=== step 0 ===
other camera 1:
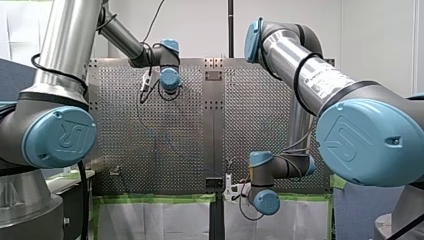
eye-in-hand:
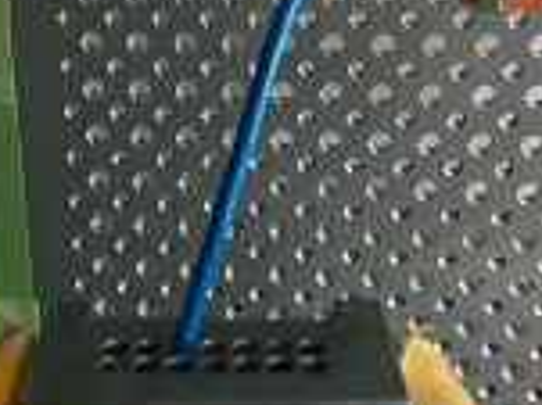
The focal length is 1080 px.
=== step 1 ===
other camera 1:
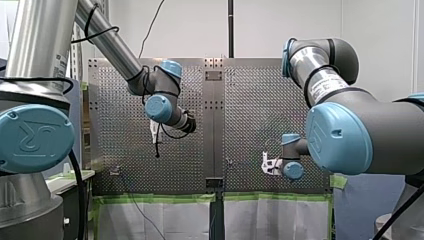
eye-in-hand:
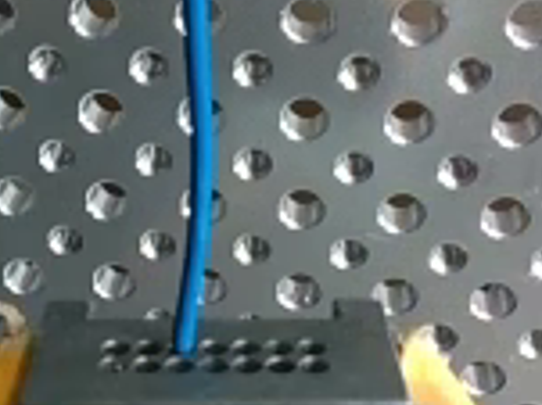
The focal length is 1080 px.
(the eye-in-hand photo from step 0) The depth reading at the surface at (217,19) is 0.44 meters.
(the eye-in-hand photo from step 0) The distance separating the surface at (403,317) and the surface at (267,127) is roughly 0.10 meters.
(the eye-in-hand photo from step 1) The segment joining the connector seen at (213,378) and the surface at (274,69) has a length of 0.10 meters.
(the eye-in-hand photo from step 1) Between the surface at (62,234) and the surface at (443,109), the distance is 0.08 meters.
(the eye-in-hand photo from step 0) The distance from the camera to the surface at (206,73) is 0.45 meters.
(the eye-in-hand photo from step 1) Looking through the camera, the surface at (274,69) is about 0.21 meters away.
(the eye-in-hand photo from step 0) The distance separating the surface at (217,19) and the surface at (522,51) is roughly 0.12 meters.
